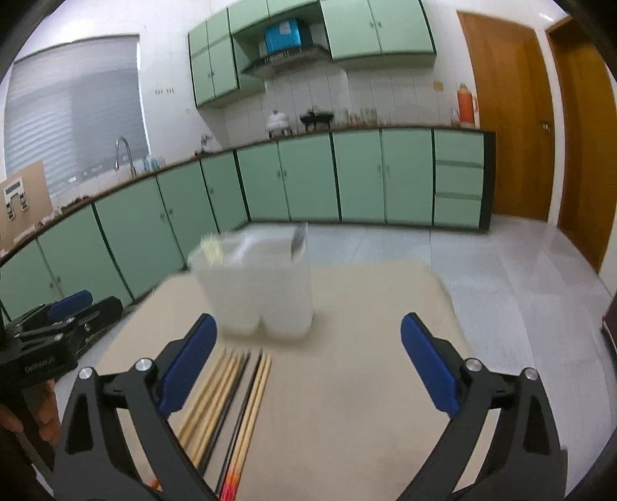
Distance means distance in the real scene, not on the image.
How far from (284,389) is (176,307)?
0.896 ft

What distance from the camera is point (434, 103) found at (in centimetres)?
151.2

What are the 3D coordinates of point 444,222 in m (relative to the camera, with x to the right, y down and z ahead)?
(0.977, -0.218, 1.515)

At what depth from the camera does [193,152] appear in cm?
207.5

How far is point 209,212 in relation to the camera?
5.807ft

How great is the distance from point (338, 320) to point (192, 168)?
1709 mm

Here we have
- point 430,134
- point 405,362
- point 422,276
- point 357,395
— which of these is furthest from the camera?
point 430,134

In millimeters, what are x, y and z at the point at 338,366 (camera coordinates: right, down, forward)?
(33, 131, 249)

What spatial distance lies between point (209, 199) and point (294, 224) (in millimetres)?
765

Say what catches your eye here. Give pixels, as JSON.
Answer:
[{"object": "grey tile floor", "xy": [520, 269]}]

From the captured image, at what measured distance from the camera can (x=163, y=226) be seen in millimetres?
1375

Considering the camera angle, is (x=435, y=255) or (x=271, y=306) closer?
(x=271, y=306)

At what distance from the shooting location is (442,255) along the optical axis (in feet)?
4.254

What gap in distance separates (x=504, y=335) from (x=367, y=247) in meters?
1.008

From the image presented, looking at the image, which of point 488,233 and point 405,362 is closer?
point 405,362

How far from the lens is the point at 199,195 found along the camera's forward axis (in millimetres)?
1659

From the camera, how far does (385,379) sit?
222mm

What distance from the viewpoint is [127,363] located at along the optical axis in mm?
260
